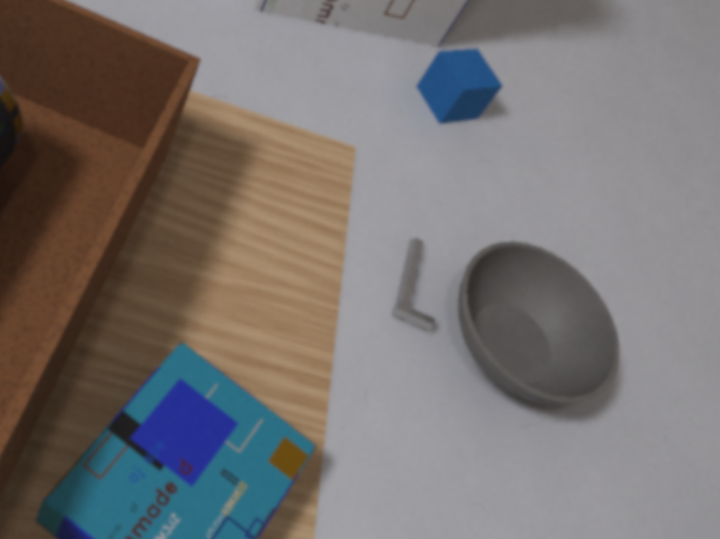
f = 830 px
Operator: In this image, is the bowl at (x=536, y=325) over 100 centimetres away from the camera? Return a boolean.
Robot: False
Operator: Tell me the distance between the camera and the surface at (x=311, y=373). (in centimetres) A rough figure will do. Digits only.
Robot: 40
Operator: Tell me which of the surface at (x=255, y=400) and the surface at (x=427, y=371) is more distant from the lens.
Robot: surface at (x=427, y=371)
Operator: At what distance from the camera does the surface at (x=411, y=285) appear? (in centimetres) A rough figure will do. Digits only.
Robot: 45
